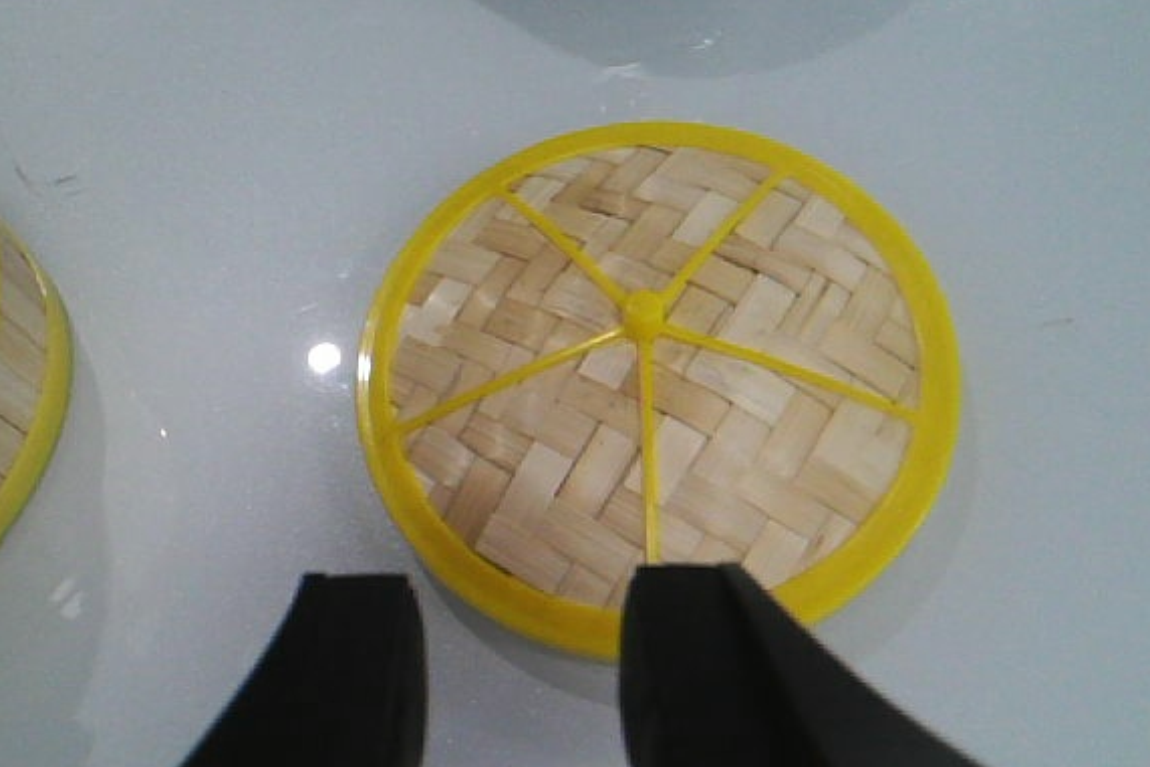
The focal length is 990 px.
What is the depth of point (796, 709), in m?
0.08
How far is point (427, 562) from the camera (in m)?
0.34
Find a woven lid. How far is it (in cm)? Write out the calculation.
Location: (657, 345)
Edges: (364, 435), (948, 330)
Apparent size = √((948 - 364)² + (435 - 330)²) = 593 px
Physical size ≈ 21.5 cm
Distance = focal length × physical size / apparent size = 990 × 21.5 / 593 = 35.9 cm
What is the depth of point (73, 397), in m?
0.41
